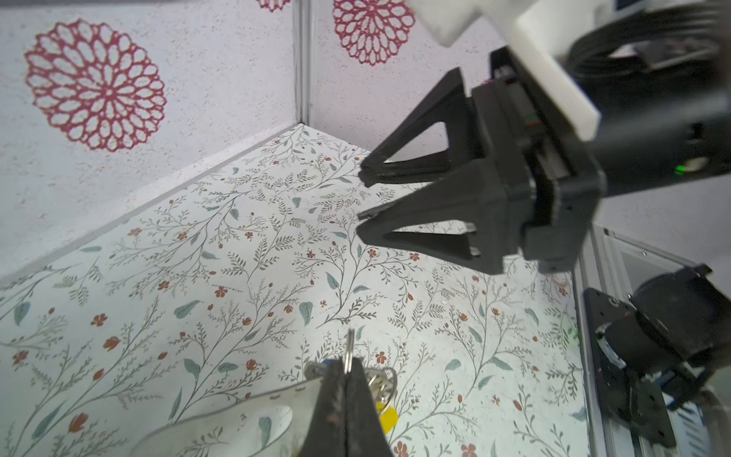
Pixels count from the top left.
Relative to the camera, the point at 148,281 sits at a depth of 0.37 m.
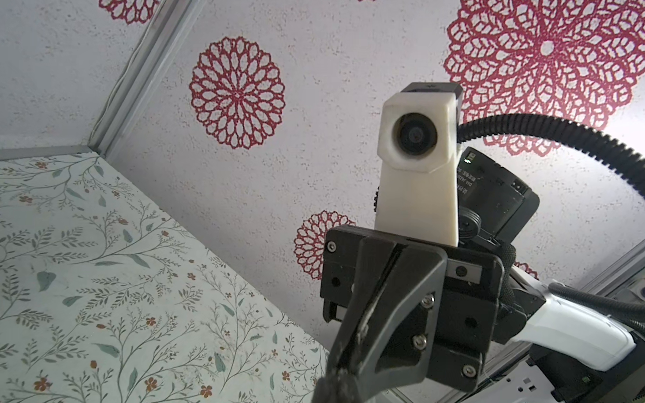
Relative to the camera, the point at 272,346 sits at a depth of 0.57 m.
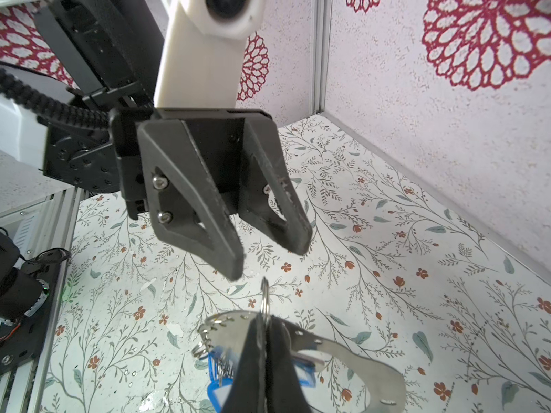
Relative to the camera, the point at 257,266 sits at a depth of 0.41 m.
